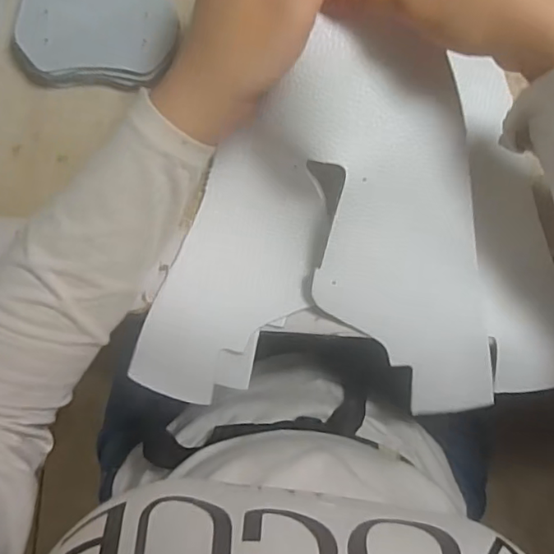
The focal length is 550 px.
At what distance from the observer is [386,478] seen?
0.33 m

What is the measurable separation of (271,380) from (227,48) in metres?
0.27

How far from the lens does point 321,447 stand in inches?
13.65

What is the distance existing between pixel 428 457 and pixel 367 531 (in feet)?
0.69

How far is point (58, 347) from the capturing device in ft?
0.98

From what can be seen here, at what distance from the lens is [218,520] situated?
229 mm

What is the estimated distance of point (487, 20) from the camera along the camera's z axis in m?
0.20

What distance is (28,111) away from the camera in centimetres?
35.3

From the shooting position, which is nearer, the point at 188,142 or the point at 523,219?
the point at 188,142

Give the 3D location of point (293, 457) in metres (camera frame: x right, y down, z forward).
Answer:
(0.013, 0.108, 0.337)

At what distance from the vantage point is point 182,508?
0.768ft

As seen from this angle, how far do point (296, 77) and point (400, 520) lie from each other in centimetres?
20.6

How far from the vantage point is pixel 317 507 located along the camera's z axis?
243mm

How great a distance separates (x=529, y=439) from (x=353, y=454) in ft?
3.16

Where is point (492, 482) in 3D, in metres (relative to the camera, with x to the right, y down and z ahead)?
(0.487, 0.453, 1.189)

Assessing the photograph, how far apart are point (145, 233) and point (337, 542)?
165mm

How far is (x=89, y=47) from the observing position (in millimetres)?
326

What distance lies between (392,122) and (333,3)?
6.2 cm

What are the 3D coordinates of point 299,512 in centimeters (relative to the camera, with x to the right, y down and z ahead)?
(1.2, 9.9, 23.7)
